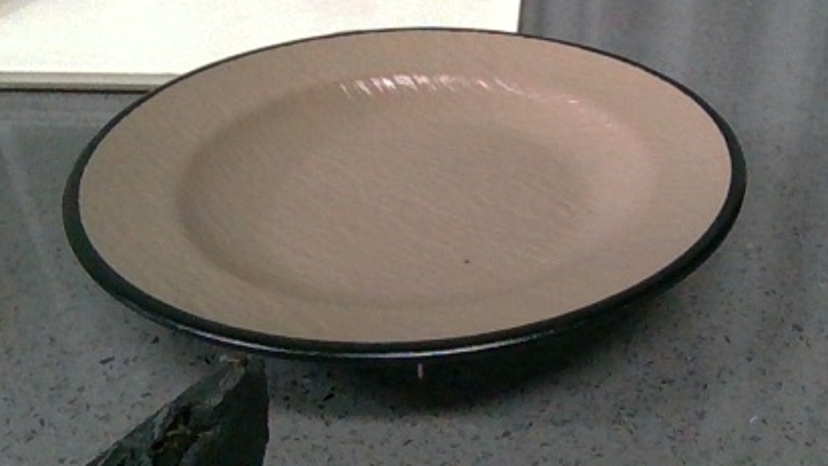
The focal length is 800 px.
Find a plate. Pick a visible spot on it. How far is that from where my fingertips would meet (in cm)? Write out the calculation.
Where the fingertips would meet: at (571, 380), depth ≈ 10.0 cm
Plate: at (425, 191), depth ≈ 31.4 cm
Ahead = object depth - fingertip depth = 31.4 - 10.0 = 21.4 cm
Right of the fingertips ≈ -4.1 cm
Down from the fingertips ≈ -2.6 cm
Total distance = √(ahead² + right² + down²) = √(21.4² + (-4.1)² + (-2.6)²) = 21.9 cm
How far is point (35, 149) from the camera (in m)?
0.39
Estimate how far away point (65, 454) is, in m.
0.22
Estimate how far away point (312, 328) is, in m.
0.20
